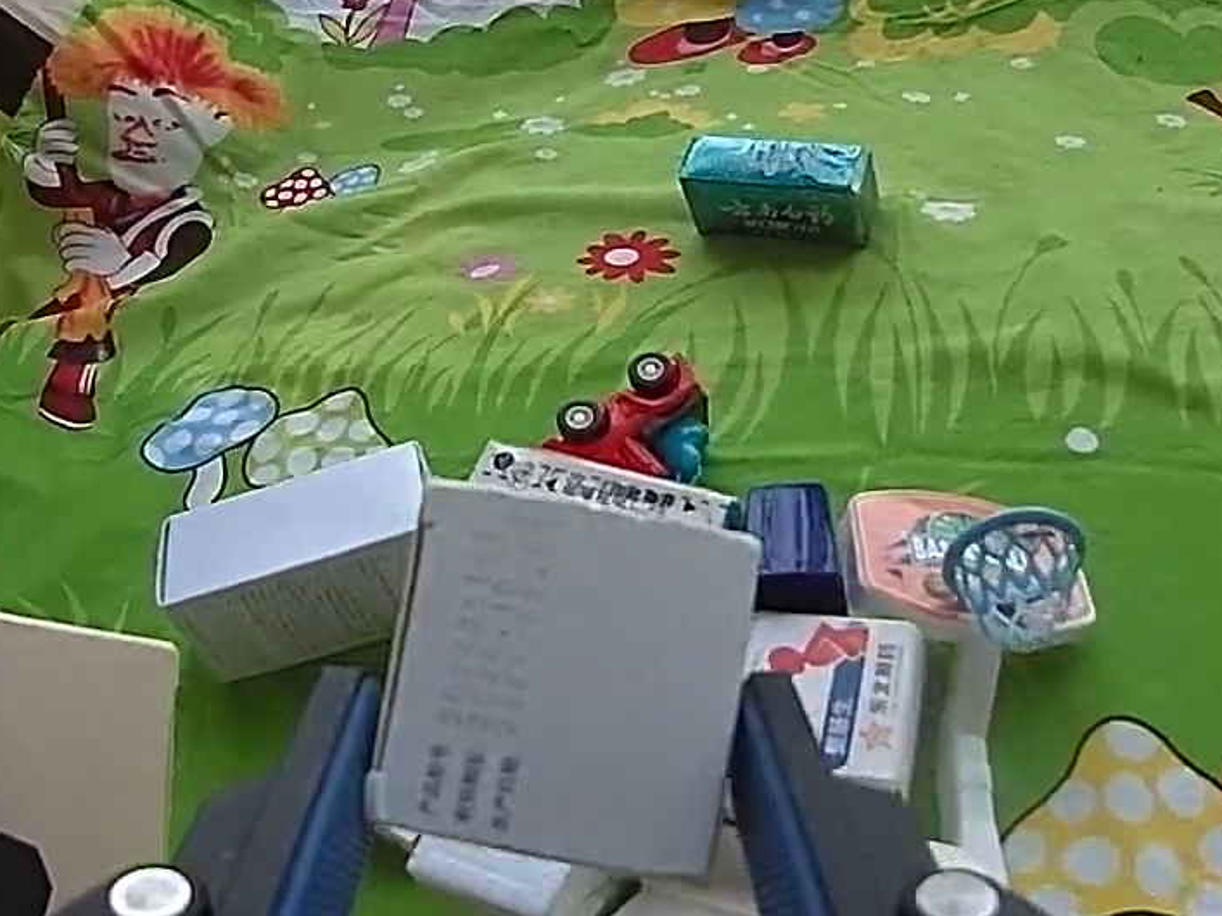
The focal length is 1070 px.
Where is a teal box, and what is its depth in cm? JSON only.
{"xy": [749, 187], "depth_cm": 38.0}
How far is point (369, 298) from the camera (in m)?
0.437
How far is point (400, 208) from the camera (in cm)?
48.4
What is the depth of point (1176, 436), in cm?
28.4
